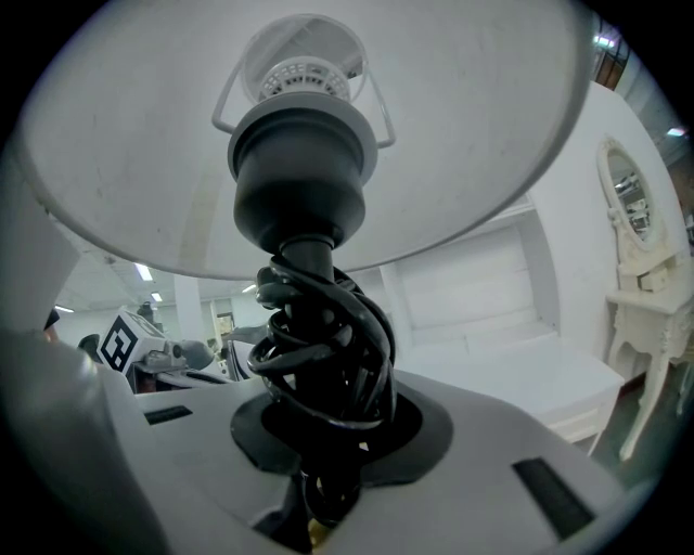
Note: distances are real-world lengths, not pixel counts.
pixel (439, 330) to pixel (427, 317) straight line: 9.7 cm
farther item, pixel (461, 353) vs pixel (441, 306): Pixel (441, 306)
pixel (206, 348) distance from viewpoint: 58.5 cm
camera range to pixel (466, 295): 72.6 cm
estimated depth of pixel (416, 365): 61.8 cm
sensor-to-pixel (439, 330) distance: 80.3 cm
measured depth of pixel (427, 317): 84.1 cm
